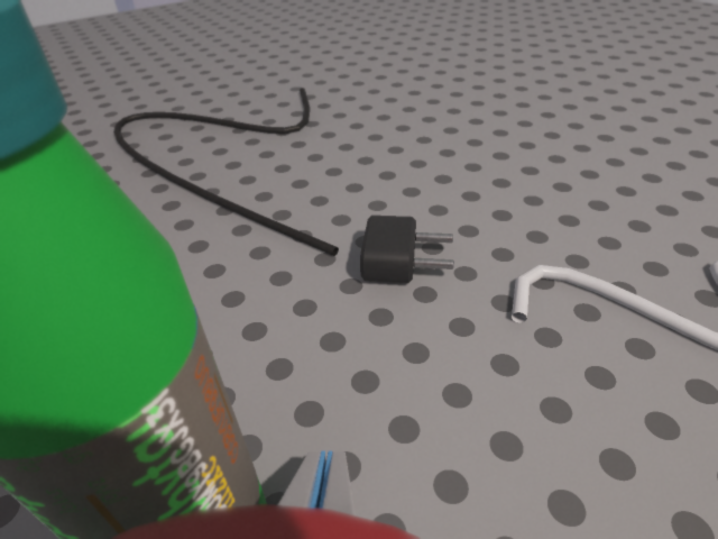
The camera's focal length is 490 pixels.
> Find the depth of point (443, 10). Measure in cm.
58.4 cm
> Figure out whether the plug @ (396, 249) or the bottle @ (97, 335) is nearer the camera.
The bottle
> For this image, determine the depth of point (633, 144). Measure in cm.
30.6 cm
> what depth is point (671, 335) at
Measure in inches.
7.4 in
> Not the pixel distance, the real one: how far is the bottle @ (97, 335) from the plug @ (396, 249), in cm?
15.1 cm
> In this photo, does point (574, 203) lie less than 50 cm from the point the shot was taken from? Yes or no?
Yes
